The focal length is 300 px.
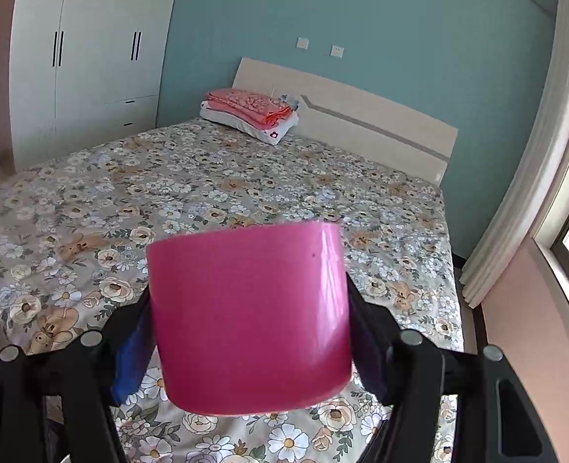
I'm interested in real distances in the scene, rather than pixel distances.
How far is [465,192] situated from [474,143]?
36.9 centimetres

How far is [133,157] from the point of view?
1310 millimetres

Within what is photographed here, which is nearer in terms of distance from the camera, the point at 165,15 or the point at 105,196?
the point at 105,196

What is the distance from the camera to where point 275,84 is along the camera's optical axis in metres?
2.141

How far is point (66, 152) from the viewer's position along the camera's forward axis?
191.2 centimetres

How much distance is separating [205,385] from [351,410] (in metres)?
0.639

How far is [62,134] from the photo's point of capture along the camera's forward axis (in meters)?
1.794

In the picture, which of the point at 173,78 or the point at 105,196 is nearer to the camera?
the point at 105,196

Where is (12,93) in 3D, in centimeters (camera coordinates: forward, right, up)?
(121.7, -179.7, 88.9)

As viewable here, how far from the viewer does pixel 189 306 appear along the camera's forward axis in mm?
72

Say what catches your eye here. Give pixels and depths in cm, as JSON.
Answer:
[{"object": "bright pink box", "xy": [251, 315], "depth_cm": 7.1}]

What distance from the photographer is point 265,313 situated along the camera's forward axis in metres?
0.072

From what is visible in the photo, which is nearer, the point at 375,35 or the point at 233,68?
the point at 375,35

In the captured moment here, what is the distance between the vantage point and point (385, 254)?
1139 millimetres

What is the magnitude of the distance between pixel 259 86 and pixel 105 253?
1908 millimetres

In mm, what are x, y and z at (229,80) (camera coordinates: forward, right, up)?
(2314, -452, 1282)

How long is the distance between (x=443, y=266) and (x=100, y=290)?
123.7 cm

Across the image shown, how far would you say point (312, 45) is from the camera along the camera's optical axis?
1.962 meters
